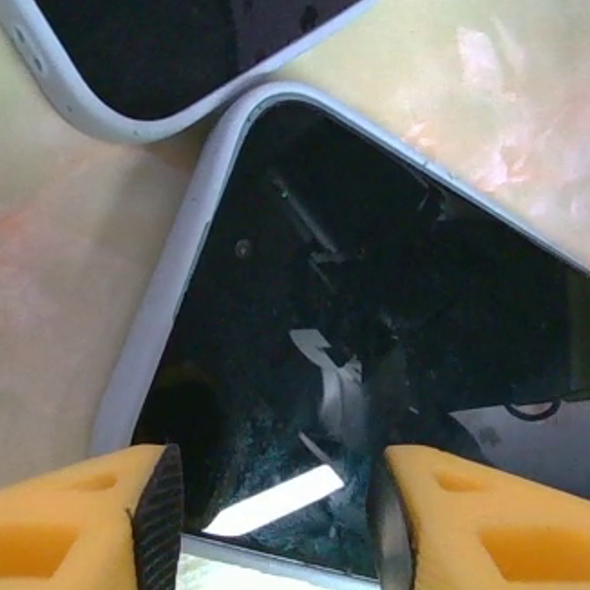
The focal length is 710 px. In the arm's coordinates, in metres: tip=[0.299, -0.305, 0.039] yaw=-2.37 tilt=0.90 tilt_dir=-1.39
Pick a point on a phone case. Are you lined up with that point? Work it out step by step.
Phone case: at (38, 42)
Spot straight below the gripper: (229, 427)
Error right in the picture ≈ -0.032 m
Error up in the picture ≈ 0.053 m
Picture right, in the arm's axes = (cos(yaw), sin(yaw)) = (cos(-2.37), sin(-2.37)) = (-0.717, -0.697)
Picture up, in the arm's axes = (-sin(yaw), cos(yaw)) = (0.697, -0.717)
Move = error right · picture right + error up · picture up = -0.032 · (-0.717, -0.697) + 0.053 · (0.697, -0.717) = (0.060, -0.016) m
Target = tip + move = (0.299, -0.305) + (0.060, -0.016) = (0.359, -0.321) m
Distance to move = √(0.060² + (-0.016)²) = 0.062 m
Lined up (within 0.02 m)? 0.062 ≥ 0.02, so no
